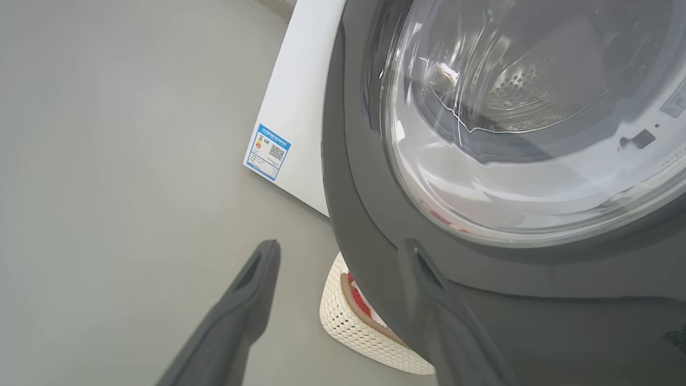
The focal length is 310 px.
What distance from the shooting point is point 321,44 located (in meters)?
0.42

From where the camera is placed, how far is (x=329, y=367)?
0.50m

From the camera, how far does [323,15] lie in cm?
40.2

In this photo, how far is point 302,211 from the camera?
2.239 feet

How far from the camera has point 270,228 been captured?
2.087ft

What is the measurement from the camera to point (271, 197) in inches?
26.62
